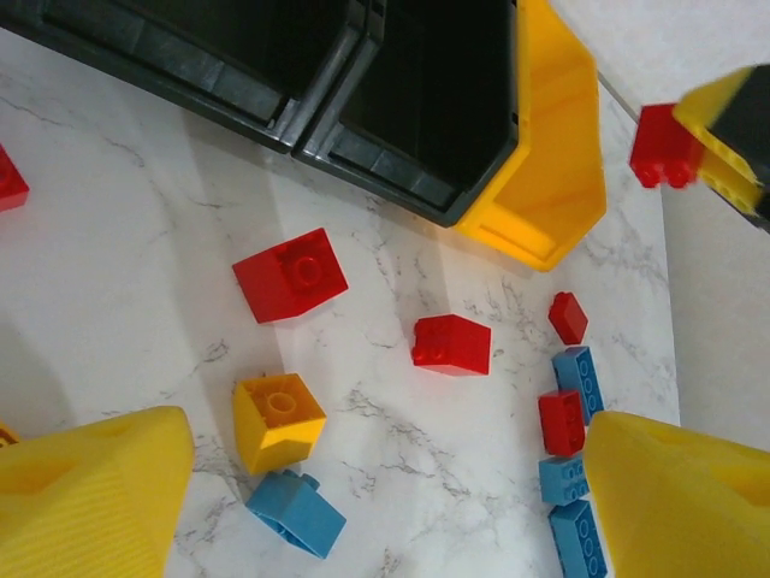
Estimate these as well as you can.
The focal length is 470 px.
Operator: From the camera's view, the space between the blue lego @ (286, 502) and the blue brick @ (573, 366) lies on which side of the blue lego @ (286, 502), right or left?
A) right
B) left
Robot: A)
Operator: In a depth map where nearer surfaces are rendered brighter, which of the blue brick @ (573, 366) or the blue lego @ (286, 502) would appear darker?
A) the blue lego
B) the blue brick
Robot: B)
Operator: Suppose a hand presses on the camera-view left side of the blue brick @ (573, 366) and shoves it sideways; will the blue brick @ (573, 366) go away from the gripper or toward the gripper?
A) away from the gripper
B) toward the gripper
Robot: A)
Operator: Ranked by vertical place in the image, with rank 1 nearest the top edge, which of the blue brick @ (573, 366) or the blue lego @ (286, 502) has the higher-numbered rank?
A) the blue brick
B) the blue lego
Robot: B)
